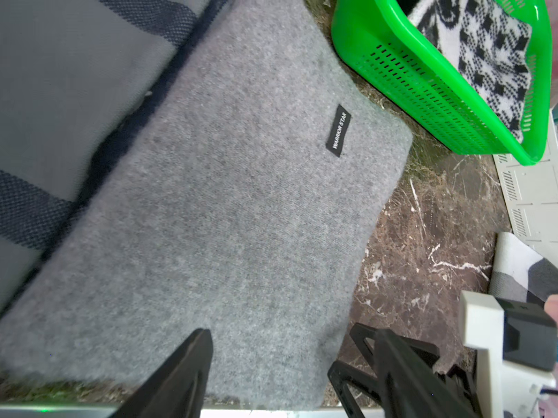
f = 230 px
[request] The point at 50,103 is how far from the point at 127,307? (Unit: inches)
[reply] Roughly 4.9 in.
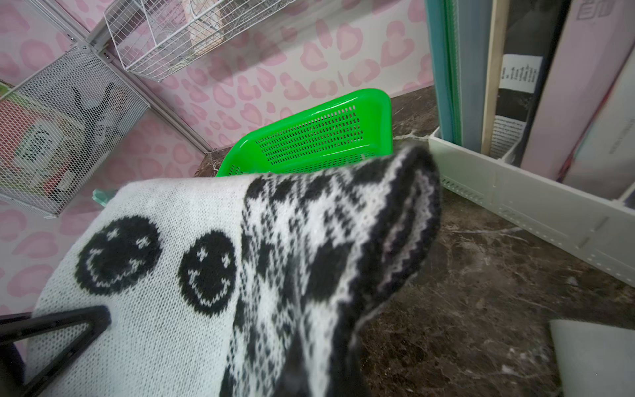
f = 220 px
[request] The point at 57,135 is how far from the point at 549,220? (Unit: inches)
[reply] Roughly 35.0 in.
